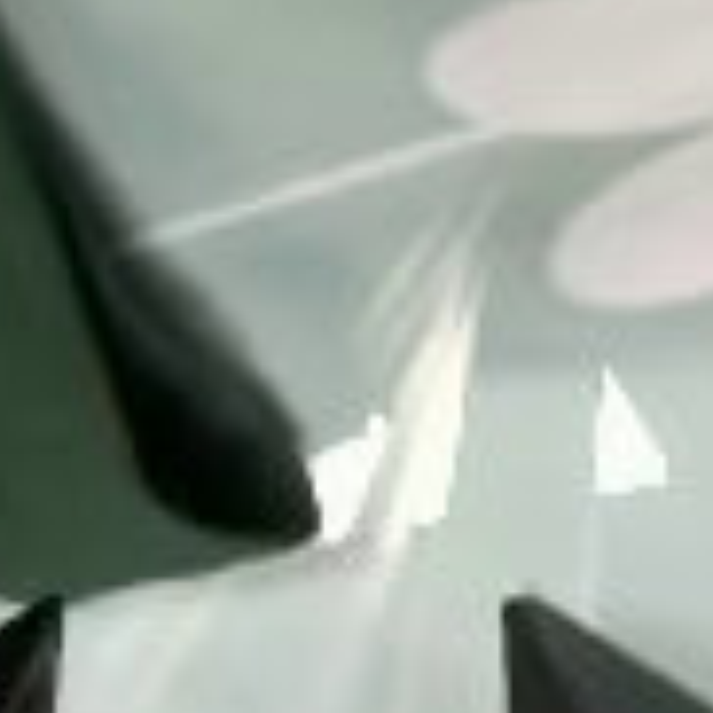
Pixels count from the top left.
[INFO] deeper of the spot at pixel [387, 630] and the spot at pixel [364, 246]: spot at pixel [387, 630]
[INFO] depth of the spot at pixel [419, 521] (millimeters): 222
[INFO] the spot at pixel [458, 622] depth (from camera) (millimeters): 231
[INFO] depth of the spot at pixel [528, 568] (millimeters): 219
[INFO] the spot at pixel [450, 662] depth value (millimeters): 237
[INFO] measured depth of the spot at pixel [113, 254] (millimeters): 214
